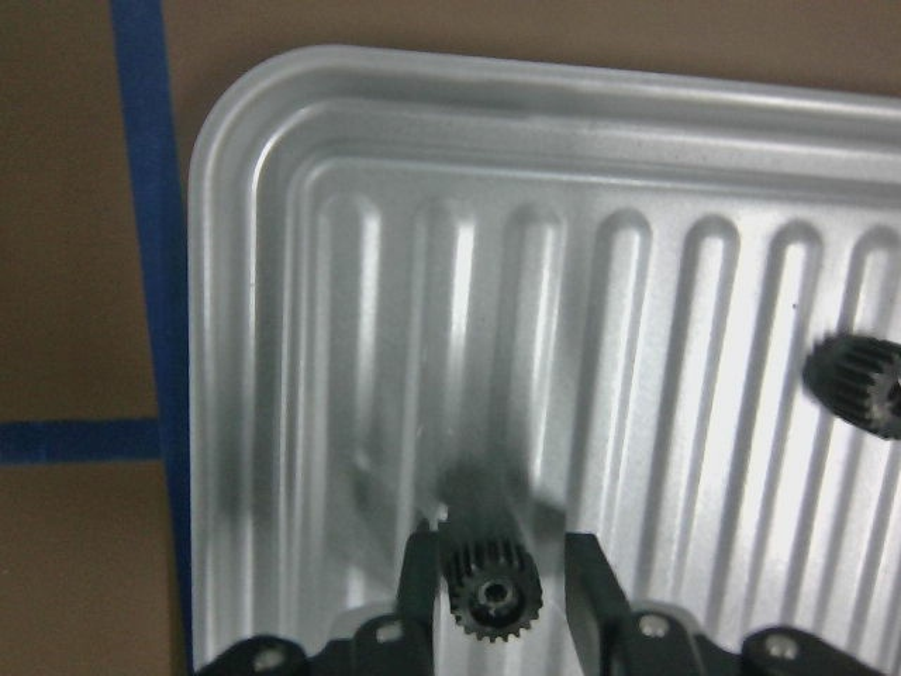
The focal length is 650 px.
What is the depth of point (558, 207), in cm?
14.1
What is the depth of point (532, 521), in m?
0.155
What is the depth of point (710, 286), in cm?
14.7
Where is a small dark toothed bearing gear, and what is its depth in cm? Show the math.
Pixel: (852, 372)
Opposite edges: (852, 335), (852, 423)
Size in the image = 423 - 335 = 88 px
Physical size ~ 2.1 cm
Depth = focal length * physical size / size in the image = 650 * 2.1 / 88 = 15.5 cm
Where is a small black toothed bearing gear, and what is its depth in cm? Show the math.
Pixel: (493, 573)
Opposite edges: (485, 540), (503, 640)
Size in the image = sqrt((503 - 485)**2 + (640 - 540)**2) = 102 px
Physical size ~ 2.2 cm
Depth = focal length * physical size / size in the image = 650 * 2.2 / 102 = 14.0 cm
